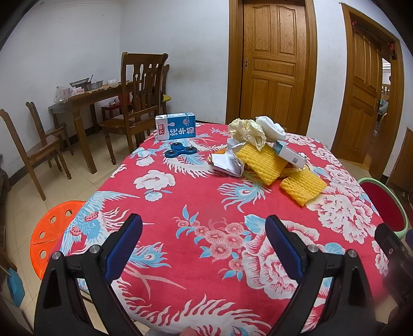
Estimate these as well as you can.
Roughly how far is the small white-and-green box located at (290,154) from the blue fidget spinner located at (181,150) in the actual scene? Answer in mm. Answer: About 226 mm, straight-line.
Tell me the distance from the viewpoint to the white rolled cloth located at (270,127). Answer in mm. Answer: It's roughly 254 mm from the lens.
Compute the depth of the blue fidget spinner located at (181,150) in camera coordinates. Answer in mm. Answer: Its depth is about 349 mm.
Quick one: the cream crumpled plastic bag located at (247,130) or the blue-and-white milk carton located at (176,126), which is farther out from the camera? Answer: I'd go with the blue-and-white milk carton.
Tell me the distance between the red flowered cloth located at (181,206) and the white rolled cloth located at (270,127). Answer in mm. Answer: Estimated: 198 mm.
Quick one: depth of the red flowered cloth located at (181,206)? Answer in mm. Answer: About 221 mm from the camera.
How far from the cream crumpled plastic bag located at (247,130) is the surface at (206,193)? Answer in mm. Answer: Straight line: 129 mm.
